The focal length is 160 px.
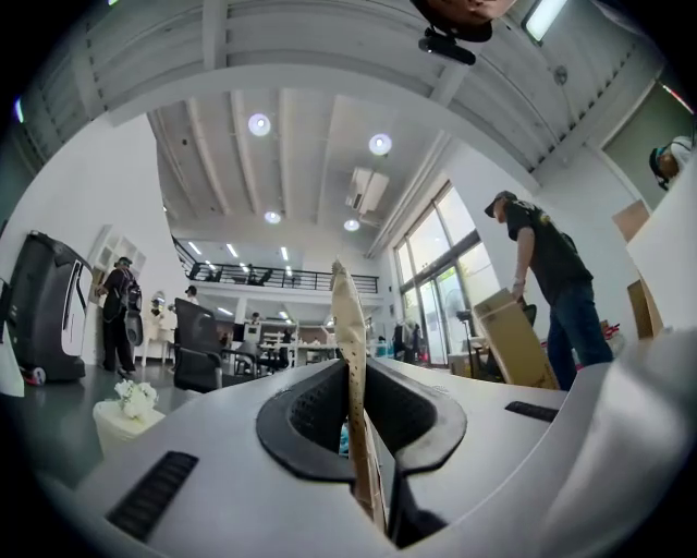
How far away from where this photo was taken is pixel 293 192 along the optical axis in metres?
5.541

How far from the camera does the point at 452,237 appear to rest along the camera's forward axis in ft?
11.510

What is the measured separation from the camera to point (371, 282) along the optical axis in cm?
656.1

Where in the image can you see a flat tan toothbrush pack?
(351, 360)

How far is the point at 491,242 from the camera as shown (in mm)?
2271

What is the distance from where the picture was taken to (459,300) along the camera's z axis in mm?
3234

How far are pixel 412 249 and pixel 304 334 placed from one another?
580.1 cm

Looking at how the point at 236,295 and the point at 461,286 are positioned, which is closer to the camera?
the point at 461,286

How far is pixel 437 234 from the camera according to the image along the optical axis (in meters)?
4.023

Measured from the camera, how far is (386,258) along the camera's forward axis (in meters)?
6.195

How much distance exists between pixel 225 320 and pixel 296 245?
458.0cm

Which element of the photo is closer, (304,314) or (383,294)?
(383,294)

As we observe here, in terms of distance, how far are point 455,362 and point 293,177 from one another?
6.665 m

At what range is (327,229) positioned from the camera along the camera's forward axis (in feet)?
22.708

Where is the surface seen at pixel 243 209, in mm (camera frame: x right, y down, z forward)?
(-4698, -2954, 6046)

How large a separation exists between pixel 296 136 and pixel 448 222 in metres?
4.850

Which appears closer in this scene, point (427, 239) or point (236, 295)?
point (427, 239)

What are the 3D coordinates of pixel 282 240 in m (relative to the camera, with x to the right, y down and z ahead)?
(-2.842, -1.546, 6.318)
